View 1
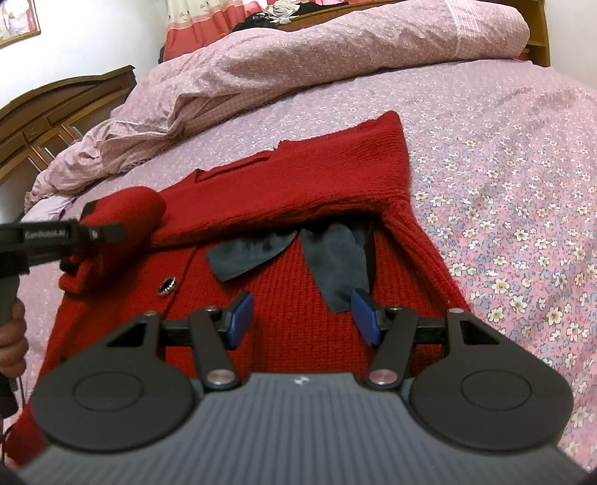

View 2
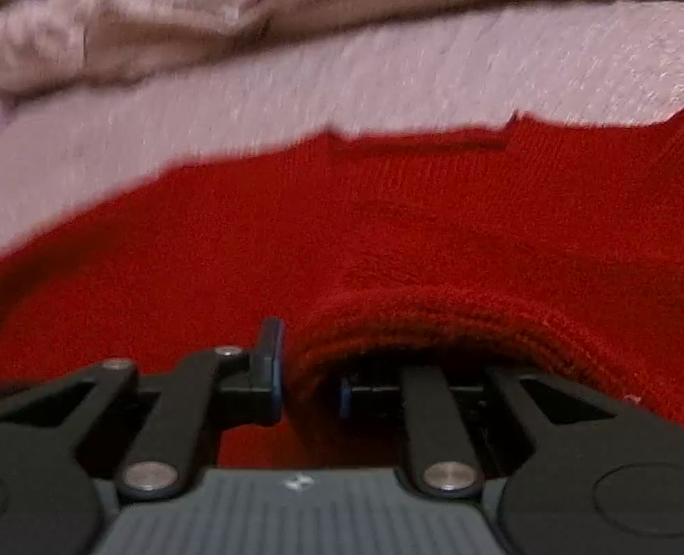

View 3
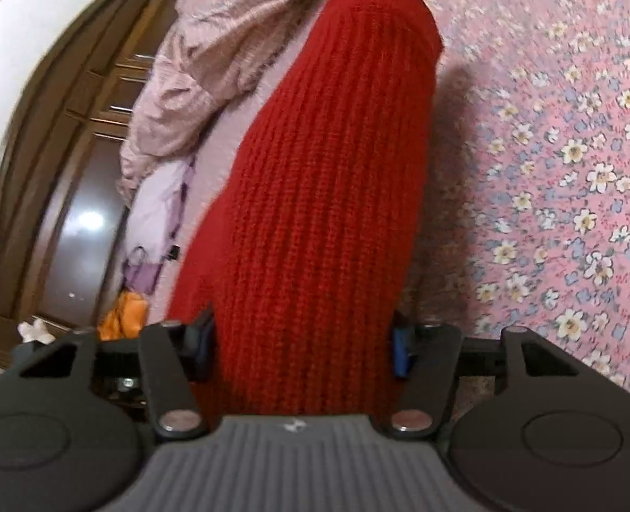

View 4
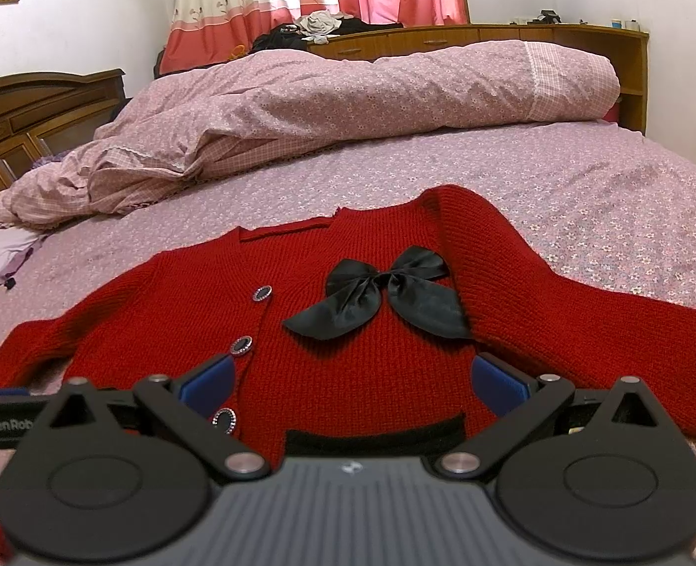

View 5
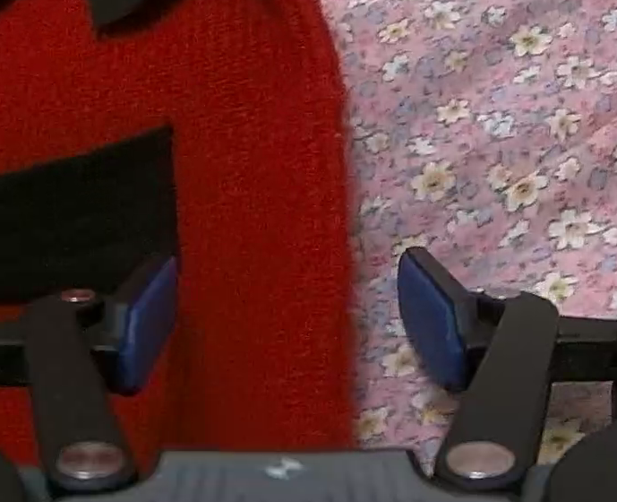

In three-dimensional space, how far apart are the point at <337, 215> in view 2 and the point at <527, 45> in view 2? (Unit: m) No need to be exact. 0.32 m
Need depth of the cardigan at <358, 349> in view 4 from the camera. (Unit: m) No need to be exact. 0.28 m
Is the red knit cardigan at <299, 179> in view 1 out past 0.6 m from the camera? No
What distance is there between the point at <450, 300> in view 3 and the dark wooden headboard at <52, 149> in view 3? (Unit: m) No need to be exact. 1.45 m
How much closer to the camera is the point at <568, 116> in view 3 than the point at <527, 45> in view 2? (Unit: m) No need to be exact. 0.32 m
